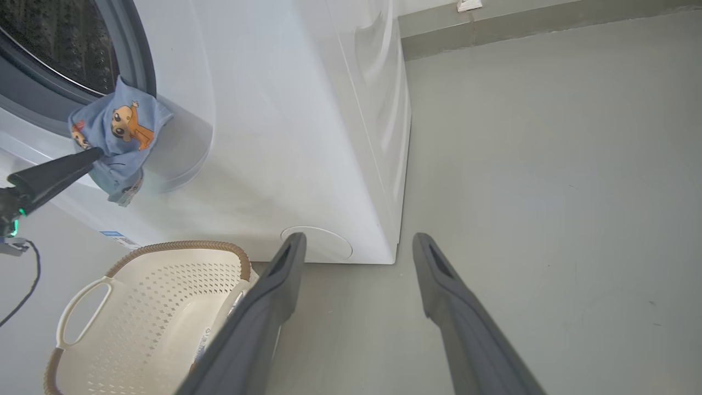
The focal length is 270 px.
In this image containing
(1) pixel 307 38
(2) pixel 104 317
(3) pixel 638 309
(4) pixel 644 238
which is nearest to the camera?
(1) pixel 307 38

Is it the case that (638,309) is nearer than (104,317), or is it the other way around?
(638,309)

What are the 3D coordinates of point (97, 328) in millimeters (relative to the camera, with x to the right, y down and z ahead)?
(-375, 196, 384)

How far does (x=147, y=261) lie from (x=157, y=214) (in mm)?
95

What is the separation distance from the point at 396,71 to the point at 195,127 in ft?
1.128

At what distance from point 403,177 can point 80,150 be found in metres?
0.451

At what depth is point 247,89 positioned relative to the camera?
0.205 meters

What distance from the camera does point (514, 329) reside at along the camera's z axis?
316mm

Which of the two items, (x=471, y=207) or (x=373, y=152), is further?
(x=471, y=207)

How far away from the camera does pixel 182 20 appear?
0.184 meters

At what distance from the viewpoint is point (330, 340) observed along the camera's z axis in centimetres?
37.8

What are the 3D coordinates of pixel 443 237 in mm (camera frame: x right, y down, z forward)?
(147, 65, 423)

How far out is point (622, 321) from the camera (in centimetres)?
28.6

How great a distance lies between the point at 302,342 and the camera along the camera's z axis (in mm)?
389

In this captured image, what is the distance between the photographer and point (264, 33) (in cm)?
17.0

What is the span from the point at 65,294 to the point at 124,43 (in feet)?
2.584

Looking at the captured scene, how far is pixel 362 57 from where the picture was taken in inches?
11.01

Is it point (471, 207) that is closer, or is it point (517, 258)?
point (517, 258)

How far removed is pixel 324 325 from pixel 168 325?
0.297 m

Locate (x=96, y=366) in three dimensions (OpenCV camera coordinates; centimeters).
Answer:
(-36.6, 24.6, 36.9)

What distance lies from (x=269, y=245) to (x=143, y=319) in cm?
25.7

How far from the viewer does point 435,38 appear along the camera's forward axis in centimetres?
76.9

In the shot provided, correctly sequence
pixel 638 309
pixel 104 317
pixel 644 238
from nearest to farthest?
pixel 638 309 < pixel 644 238 < pixel 104 317
